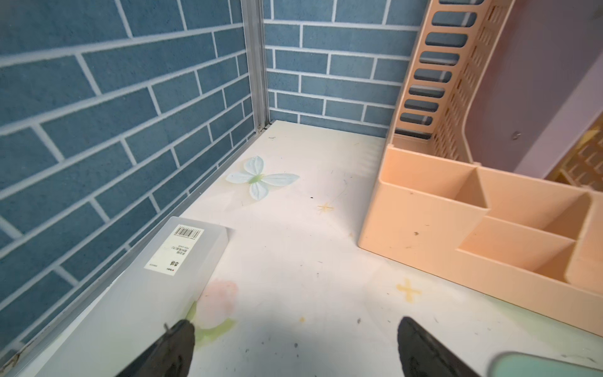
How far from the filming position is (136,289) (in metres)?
0.190

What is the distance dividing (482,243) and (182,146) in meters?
0.429

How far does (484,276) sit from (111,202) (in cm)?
42.3

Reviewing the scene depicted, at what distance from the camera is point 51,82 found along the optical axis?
0.196m

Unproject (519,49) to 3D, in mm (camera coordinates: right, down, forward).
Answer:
(235, -149, 222)

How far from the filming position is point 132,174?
11.53 inches

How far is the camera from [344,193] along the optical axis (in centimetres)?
32.5

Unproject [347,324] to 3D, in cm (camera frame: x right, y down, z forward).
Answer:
(4.8, 10.5, 19.3)

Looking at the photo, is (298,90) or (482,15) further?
(298,90)

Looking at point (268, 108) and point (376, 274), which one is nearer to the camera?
point (376, 274)

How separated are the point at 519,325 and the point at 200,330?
11.43 inches

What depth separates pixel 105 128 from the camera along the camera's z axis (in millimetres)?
247

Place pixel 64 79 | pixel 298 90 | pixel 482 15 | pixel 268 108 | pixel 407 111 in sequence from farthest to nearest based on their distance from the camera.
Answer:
pixel 268 108 > pixel 298 90 > pixel 407 111 > pixel 482 15 > pixel 64 79

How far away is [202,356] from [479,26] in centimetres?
52.3

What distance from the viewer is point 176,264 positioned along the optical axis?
0.681 ft

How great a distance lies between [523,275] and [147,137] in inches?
17.44

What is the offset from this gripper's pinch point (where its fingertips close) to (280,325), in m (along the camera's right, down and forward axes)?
(-0.013, 0.055, 0.097)

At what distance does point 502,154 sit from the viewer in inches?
8.65

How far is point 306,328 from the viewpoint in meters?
0.191

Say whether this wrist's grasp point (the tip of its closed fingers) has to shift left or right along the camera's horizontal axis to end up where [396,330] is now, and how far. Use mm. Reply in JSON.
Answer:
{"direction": "right", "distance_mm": 91}

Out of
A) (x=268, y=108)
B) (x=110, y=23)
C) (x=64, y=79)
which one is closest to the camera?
(x=64, y=79)

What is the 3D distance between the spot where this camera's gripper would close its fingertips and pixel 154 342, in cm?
12.6

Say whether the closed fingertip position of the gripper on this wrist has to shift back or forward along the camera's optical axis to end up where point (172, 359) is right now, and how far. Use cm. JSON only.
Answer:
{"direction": "back", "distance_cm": 2.2}

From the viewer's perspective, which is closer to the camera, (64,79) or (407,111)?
(64,79)

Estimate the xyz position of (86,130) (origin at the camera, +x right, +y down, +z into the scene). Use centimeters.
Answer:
(-22.6, -7.3, 23.0)

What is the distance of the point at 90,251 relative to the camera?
263 mm

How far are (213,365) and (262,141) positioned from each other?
36.4 centimetres
